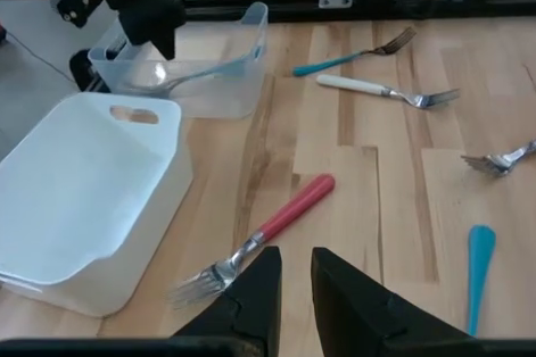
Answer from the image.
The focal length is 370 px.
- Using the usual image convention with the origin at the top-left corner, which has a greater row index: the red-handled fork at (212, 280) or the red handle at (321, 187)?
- The red-handled fork
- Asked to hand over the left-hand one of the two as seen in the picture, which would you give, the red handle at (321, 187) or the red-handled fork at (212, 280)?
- The red-handled fork
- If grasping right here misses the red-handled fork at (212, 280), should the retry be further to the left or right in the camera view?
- Left
